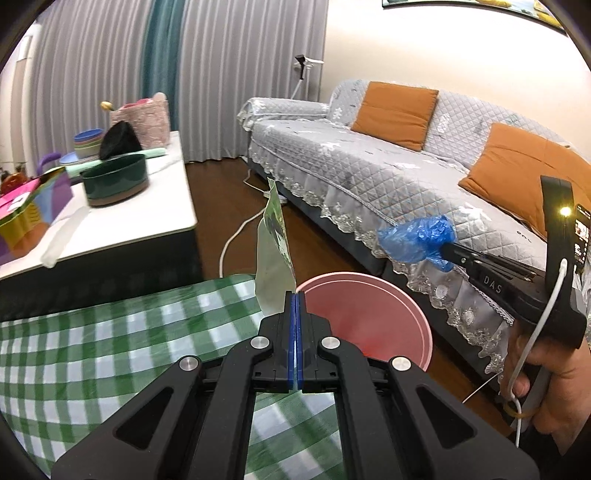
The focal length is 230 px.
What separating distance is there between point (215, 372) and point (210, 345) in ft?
0.65

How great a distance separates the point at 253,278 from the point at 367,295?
0.746ft

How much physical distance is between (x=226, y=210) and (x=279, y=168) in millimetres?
360

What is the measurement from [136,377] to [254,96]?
2223mm

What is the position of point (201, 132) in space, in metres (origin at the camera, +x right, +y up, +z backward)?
(-0.857, 0.986, -1.765)

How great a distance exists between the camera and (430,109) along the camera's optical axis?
0.93 meters

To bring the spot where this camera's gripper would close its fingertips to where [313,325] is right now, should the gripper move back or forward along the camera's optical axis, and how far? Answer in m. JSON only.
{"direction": "back", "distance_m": 0.035}

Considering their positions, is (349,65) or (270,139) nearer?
(270,139)

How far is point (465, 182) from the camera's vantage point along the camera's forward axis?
543 mm

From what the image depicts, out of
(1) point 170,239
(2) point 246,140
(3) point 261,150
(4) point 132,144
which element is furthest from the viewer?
(2) point 246,140

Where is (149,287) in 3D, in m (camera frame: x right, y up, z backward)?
(-0.210, -0.066, -0.272)

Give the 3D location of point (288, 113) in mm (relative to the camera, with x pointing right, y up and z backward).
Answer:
(-56, 954, -1522)

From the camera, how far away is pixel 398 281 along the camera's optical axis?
0.66 meters

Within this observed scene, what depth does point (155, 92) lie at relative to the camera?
4.185ft

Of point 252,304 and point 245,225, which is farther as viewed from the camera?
point 245,225

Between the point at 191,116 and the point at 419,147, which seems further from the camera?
the point at 191,116

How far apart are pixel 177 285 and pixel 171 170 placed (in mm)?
299

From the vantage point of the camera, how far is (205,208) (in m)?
1.19

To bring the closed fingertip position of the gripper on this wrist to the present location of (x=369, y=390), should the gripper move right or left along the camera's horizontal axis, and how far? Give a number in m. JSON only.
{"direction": "right", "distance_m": 0.022}

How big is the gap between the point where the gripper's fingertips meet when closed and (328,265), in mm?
749

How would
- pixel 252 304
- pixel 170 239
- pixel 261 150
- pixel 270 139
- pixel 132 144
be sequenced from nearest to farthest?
pixel 170 239, pixel 252 304, pixel 132 144, pixel 270 139, pixel 261 150

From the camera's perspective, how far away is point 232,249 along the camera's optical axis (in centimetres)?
89.6

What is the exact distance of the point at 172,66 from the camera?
1.26 meters

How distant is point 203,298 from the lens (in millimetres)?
296

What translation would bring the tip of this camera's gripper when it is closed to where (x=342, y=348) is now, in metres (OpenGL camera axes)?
(0.017, -0.004, 0.055)

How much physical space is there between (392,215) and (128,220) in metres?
0.62

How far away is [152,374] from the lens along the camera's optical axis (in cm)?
18.7
